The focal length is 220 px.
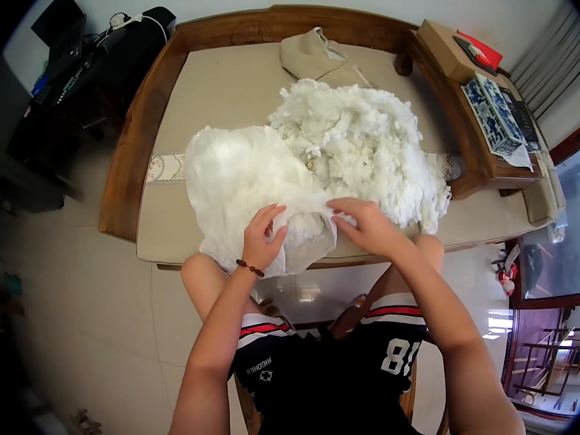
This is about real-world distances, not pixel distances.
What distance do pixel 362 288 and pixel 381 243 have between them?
67.0 cm

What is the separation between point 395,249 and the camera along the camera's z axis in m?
0.336

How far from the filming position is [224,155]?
480 millimetres

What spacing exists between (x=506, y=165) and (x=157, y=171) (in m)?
1.072

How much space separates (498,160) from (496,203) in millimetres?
341

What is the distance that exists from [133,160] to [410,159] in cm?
76.1

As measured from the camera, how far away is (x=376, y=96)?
36.6 cm

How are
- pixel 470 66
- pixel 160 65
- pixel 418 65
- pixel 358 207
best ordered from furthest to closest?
pixel 418 65 → pixel 160 65 → pixel 470 66 → pixel 358 207

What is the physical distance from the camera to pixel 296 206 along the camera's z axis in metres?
0.480

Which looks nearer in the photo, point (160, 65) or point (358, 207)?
point (358, 207)

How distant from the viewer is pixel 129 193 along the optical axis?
20.41 inches

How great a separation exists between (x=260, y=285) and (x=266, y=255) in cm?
70.1

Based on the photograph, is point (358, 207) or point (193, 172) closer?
point (358, 207)

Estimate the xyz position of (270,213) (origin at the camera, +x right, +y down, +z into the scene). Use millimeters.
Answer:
(-40, -8, 467)

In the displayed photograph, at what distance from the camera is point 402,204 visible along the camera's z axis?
0.466 meters

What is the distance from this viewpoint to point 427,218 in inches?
20.92

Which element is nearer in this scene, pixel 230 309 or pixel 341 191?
pixel 230 309

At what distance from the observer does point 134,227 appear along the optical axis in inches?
20.93

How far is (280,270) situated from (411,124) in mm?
474

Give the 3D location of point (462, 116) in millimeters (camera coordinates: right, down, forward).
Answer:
(513, -303, 467)

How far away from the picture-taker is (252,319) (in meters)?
0.455

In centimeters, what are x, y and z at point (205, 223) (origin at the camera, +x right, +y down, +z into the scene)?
(-20.8, 1.5, 52.1)

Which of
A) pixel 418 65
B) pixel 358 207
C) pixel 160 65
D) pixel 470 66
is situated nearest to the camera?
pixel 358 207
